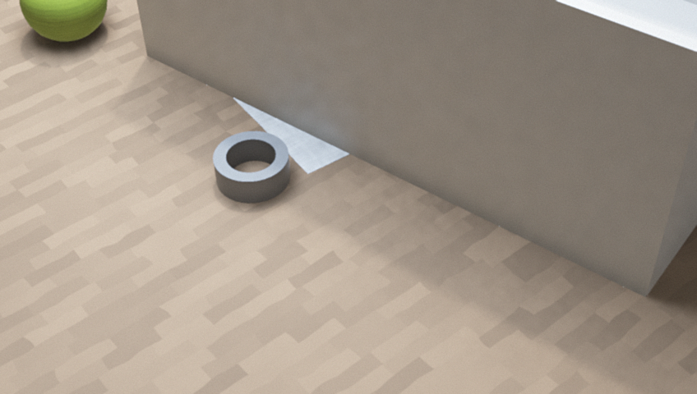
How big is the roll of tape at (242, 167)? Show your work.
Real size ≈ 4.6 cm
Edges: (215, 172), (289, 161)
Size in pixels = √((289 - 215)² + (172 - 161)²) = 75 px
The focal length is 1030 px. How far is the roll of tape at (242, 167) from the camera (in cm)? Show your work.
Distance = focal length × real size / size in pixels = 1030 × 4.6 / 75 = 63.2 cm
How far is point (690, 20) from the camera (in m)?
0.78
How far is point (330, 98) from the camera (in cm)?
66.4
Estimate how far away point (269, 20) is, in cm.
65.5
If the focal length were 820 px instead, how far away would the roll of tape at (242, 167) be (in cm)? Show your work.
Distance = focal length × real size / size in pixels = 820 × 4.6 / 75 = 50.3 cm
